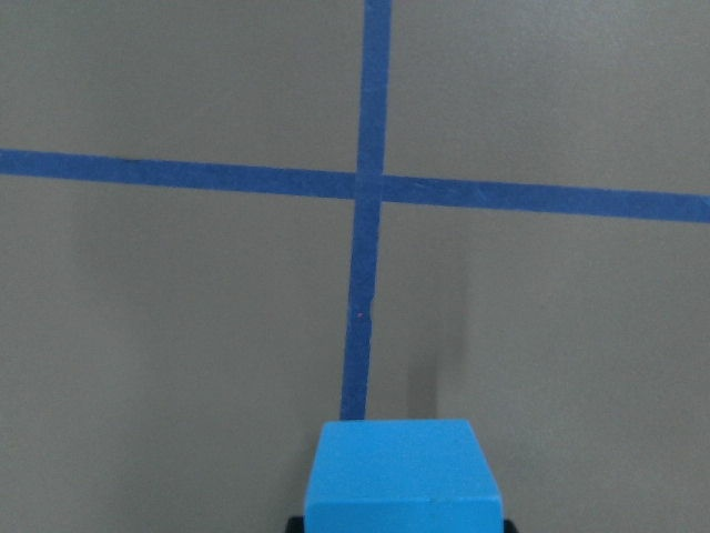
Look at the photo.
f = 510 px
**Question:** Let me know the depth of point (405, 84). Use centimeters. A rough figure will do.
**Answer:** 19 centimeters.

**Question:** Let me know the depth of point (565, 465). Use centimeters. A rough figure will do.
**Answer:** 20 centimeters.

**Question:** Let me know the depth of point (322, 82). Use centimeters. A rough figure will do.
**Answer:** 19 centimeters.

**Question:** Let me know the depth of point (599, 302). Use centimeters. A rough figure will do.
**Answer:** 19 centimeters.

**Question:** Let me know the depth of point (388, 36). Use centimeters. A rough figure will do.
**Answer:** 19 centimeters.

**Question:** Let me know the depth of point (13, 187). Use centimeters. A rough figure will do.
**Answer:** 20 centimeters.

